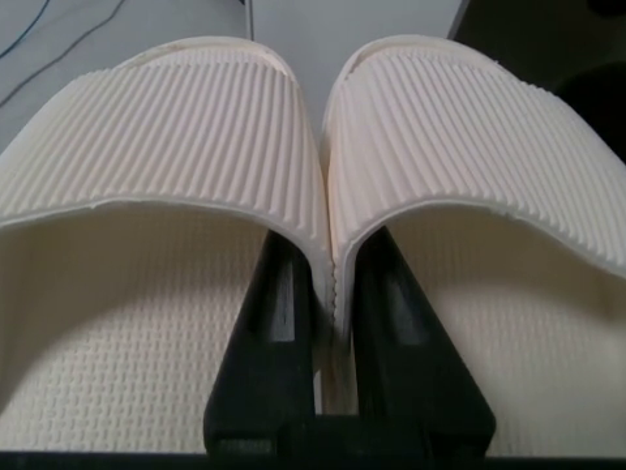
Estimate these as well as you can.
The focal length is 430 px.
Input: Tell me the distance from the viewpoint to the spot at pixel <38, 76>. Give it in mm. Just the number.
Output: 988
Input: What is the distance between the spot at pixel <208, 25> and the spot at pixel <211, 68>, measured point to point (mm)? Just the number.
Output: 1100
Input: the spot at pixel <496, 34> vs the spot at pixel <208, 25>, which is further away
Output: spot at pixel <208, 25>
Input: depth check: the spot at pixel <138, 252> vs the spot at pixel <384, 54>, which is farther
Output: spot at pixel <384, 54>
